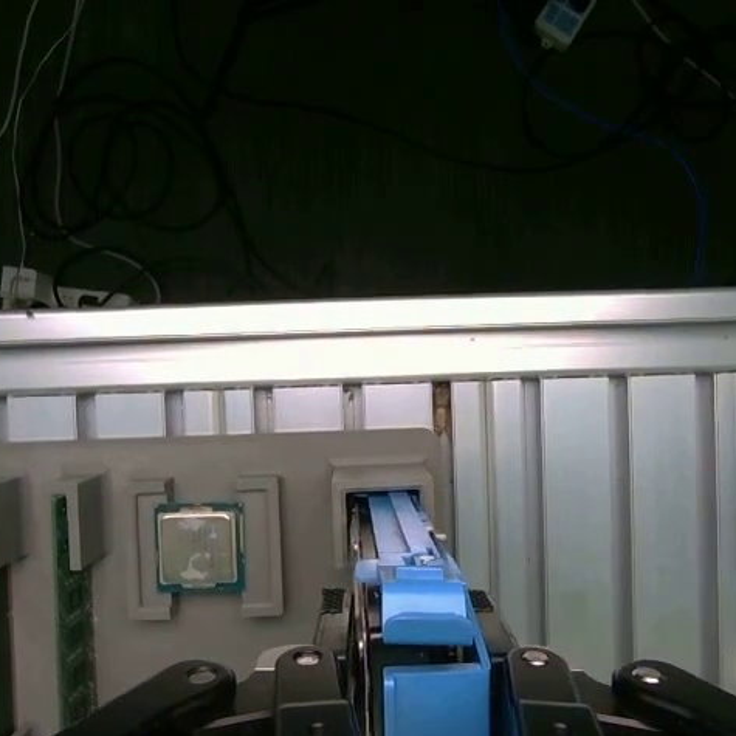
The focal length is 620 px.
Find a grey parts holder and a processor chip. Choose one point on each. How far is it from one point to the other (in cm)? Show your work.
Grey parts holder: pixel (34, 467), depth ≈ 26.3 cm
Processor chip: pixel (199, 546), depth ≈ 25.2 cm
Difference across the image ≈ 8.1 cm
Depth difference = 26.3 - 25.2 = 1.1 cm
Distance = sqrt(difference across the image^2 + depth difference^2) = sqrt(8.1^2 + 1.1^2) = 8.2 cm
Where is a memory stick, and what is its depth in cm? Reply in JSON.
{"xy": [72, 606], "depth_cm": 24.7}
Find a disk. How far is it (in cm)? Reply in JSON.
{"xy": [400, 535], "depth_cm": 17.8}
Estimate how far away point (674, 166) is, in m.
1.120
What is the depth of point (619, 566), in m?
0.277
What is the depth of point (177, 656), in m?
0.265
